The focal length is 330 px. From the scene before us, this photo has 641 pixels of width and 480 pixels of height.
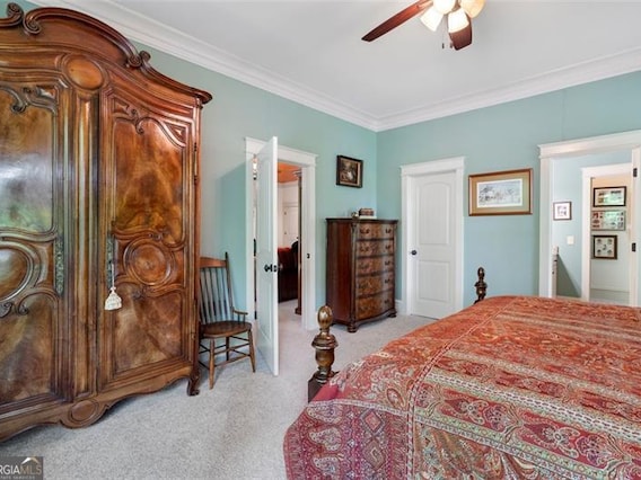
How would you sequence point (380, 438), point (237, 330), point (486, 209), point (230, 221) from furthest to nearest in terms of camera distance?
point (486, 209) → point (230, 221) → point (237, 330) → point (380, 438)

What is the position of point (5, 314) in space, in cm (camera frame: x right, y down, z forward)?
(-155, 37, 170)

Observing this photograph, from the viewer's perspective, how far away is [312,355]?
3.12 metres

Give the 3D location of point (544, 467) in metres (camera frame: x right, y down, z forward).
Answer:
(0.55, 0.56, 0.79)

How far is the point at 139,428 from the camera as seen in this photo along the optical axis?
6.54ft

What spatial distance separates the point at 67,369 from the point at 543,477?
221 centimetres

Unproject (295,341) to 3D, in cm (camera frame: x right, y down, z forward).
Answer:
(-26, 108, 352)

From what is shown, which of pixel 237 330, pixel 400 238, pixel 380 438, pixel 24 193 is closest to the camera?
pixel 380 438

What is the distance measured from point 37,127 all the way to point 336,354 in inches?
105

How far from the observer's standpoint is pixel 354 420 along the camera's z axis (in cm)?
112

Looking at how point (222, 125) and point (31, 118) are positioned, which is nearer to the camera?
point (31, 118)

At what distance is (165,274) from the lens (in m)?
2.23

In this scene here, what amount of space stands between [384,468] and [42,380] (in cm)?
184

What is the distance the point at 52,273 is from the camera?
1826 mm

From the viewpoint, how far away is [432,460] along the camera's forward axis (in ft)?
3.17

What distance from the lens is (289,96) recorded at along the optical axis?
11.9 feet

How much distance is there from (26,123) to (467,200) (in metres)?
3.95

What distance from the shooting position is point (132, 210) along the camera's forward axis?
2.07 meters

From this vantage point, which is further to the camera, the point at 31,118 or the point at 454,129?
the point at 454,129

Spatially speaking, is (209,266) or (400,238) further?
(400,238)

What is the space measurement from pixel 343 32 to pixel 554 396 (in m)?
2.72

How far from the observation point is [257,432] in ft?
6.36

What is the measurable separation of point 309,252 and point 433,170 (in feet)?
6.27
